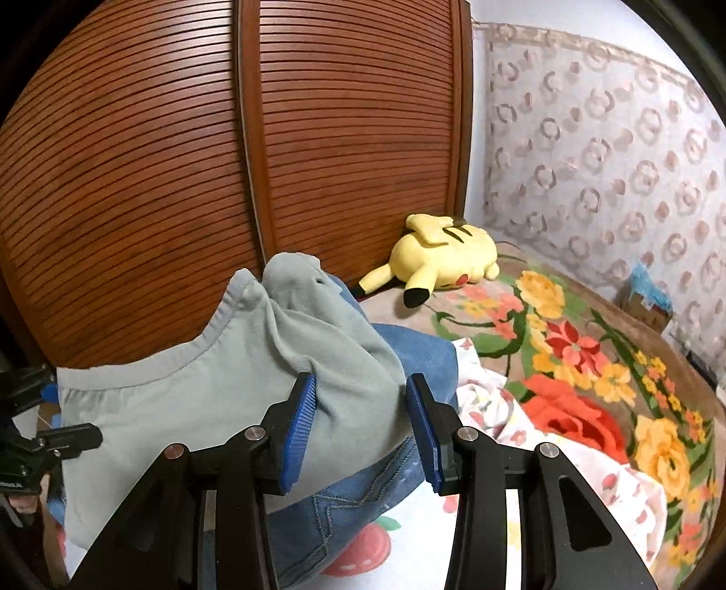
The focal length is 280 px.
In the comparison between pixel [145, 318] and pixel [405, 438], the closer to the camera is pixel [405, 438].
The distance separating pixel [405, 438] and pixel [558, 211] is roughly 71 in.
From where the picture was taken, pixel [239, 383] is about 5 in away.
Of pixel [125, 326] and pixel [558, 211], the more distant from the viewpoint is pixel [558, 211].
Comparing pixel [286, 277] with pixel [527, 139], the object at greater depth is pixel [527, 139].
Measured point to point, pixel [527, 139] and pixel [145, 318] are 78 in apart.
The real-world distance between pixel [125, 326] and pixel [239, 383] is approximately 24 in.
